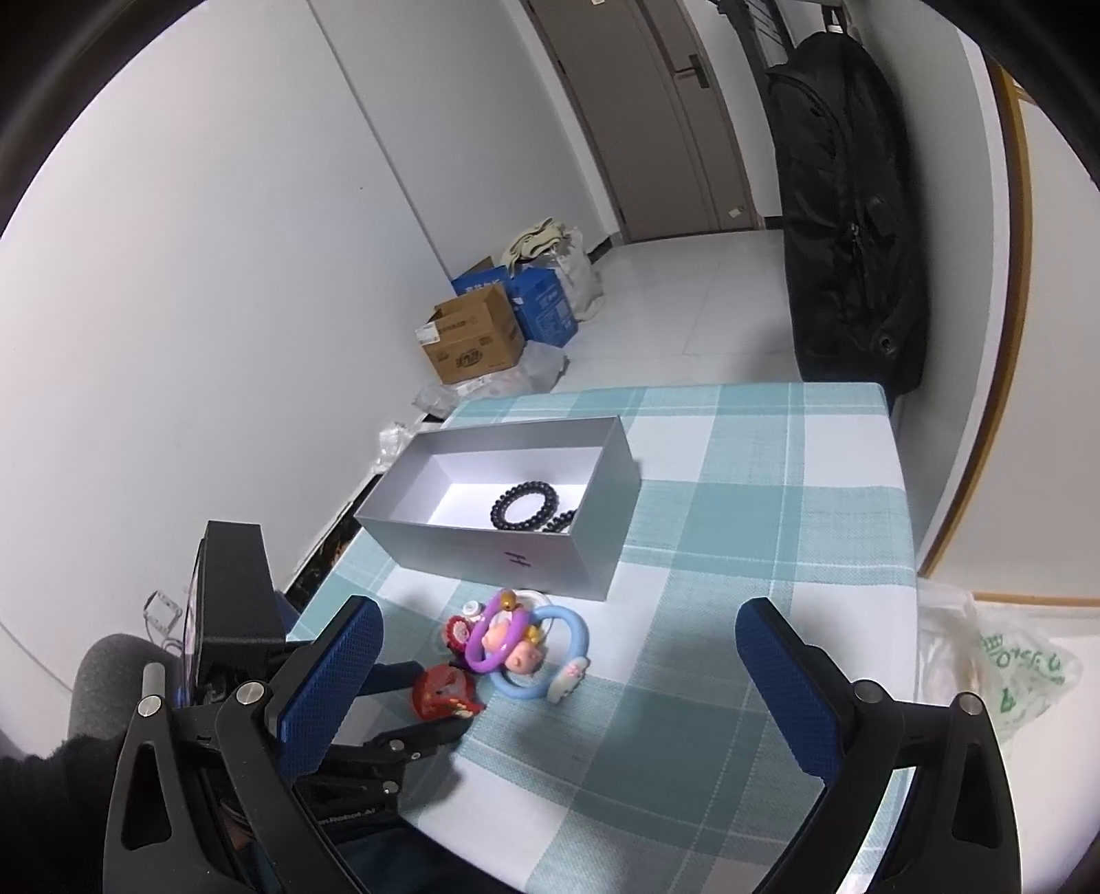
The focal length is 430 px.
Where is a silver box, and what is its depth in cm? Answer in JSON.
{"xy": [482, 544], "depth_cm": 23.9}
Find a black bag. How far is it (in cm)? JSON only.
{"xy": [853, 205], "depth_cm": 25.8}
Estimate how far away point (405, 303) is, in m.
1.23
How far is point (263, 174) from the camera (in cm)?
70.9
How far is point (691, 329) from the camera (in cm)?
131.5
